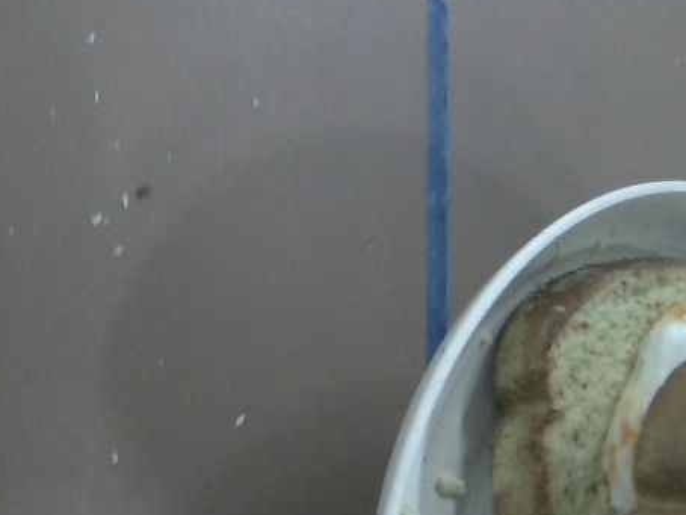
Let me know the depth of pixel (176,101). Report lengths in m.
roughly 0.233m
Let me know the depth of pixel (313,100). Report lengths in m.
roughly 0.254m
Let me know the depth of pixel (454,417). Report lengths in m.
roughly 0.180m
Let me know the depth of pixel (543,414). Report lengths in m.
roughly 0.173m
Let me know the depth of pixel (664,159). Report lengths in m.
roughly 0.325m
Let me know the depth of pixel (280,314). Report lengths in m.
roughly 0.241m
